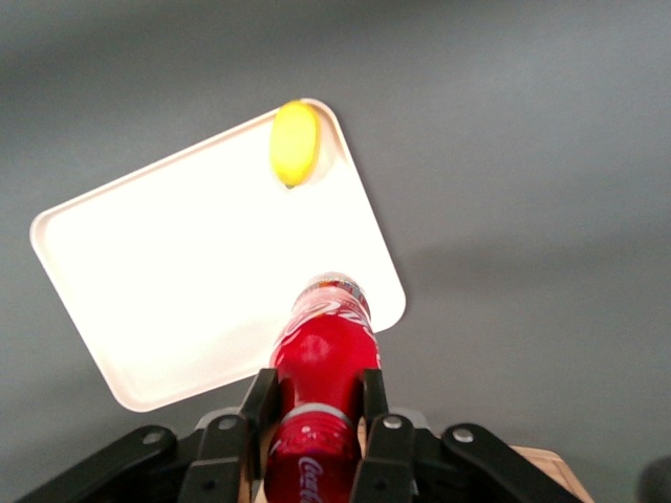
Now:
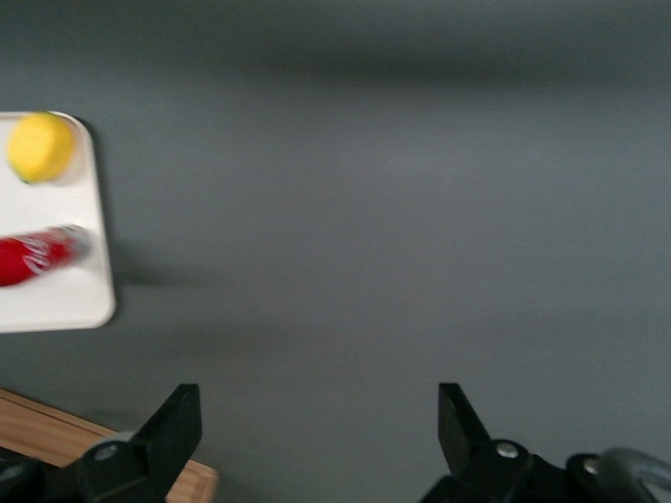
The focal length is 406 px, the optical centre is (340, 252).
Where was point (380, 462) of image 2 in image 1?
out of view
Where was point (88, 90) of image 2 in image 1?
[316, 64]
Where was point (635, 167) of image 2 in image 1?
out of view
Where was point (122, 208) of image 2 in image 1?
[386, 184]
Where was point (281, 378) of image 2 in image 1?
[615, 327]
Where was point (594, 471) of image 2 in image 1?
on the gripper
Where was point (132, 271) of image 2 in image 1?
[415, 253]
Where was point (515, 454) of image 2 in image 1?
on the gripper
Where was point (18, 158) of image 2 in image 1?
[286, 158]
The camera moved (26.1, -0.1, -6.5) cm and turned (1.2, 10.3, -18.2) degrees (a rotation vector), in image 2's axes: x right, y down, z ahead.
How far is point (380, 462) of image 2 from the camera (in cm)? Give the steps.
In image 1: out of view, so can't triangulate
Depth by eye ≈ 58.9 cm
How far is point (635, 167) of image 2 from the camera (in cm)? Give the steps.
In image 1: out of view, so can't triangulate
Depth by eye ≈ 54.3 cm
